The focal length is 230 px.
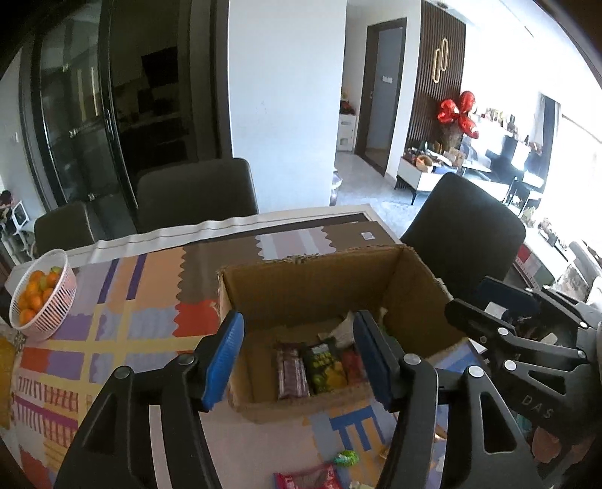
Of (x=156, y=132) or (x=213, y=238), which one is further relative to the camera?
(x=156, y=132)

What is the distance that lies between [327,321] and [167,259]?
36.4 centimetres

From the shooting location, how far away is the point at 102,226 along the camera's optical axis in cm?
131.6

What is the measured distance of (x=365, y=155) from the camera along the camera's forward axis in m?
3.181

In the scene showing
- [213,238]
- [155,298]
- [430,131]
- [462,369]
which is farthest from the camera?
[430,131]

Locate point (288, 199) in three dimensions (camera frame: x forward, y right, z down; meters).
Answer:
(1.430, -0.063, -0.358)

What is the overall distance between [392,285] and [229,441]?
1.029 feet

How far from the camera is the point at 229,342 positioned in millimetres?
97

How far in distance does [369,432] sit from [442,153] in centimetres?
273.7

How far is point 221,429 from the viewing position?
0.747 ft

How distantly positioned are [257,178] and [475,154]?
11.091 ft

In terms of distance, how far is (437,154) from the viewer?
6.278ft

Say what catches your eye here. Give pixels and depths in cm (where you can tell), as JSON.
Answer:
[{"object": "green candy", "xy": [344, 457]}, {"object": "red packet", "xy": [352, 361], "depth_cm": 26.7}, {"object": "open cardboard box", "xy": [301, 278], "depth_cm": 26.9}, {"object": "brown bar", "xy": [292, 372], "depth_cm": 25.9}, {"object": "green-yellow packet", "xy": [326, 365], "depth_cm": 26.1}]

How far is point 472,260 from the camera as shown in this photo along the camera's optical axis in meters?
0.571

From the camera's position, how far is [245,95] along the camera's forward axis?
0.938 metres

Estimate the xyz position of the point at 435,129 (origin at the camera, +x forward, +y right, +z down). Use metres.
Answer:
(1.936, 1.520, -1.397)

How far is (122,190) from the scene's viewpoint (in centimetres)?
115.4

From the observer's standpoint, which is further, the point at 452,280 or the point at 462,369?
the point at 452,280
